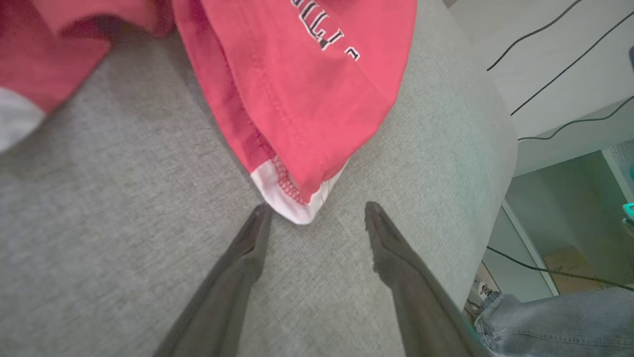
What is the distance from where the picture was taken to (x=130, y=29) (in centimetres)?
10.0

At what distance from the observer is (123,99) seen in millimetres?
92

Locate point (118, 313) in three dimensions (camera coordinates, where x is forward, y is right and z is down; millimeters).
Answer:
(75, -64, 40)

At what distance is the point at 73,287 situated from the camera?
2.77 inches

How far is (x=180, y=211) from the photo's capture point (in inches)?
3.64

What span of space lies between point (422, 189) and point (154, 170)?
177mm

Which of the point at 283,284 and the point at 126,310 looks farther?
the point at 283,284

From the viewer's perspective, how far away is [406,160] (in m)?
0.189

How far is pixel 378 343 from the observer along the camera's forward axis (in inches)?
5.16

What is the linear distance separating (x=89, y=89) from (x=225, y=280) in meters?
0.089

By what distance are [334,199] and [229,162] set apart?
59 mm

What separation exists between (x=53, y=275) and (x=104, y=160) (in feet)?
0.130

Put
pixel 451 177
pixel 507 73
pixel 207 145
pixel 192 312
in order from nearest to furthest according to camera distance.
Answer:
1. pixel 192 312
2. pixel 207 145
3. pixel 451 177
4. pixel 507 73

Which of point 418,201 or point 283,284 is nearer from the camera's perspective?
point 283,284

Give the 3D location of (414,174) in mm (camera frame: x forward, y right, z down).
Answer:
(190, 77, -12)

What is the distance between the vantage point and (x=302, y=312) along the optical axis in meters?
0.111

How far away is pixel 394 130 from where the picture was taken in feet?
0.625

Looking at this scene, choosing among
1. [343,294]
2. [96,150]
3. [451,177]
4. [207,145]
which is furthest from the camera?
[451,177]

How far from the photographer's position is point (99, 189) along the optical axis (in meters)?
0.081

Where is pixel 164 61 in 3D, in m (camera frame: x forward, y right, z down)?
(0.105, -0.068, -0.057)

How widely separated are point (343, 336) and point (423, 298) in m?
0.077

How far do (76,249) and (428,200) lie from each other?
204mm

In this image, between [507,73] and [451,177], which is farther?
[507,73]
